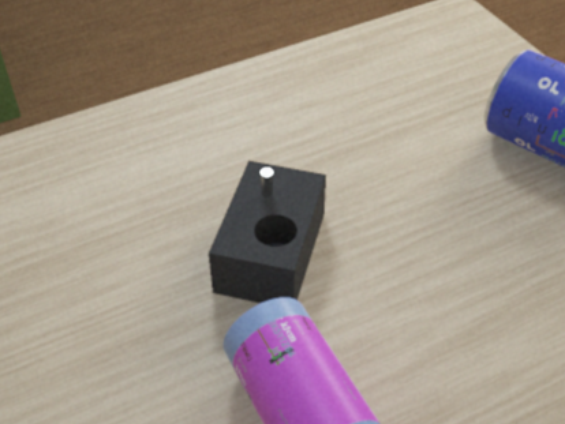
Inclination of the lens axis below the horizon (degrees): 47°
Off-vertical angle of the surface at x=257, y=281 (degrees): 0°
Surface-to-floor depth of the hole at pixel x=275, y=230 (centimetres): 3.1 centimeters
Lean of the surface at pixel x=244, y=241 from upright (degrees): 90°
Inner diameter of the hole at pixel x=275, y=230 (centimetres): 3.0 centimeters
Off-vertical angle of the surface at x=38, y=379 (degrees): 90°
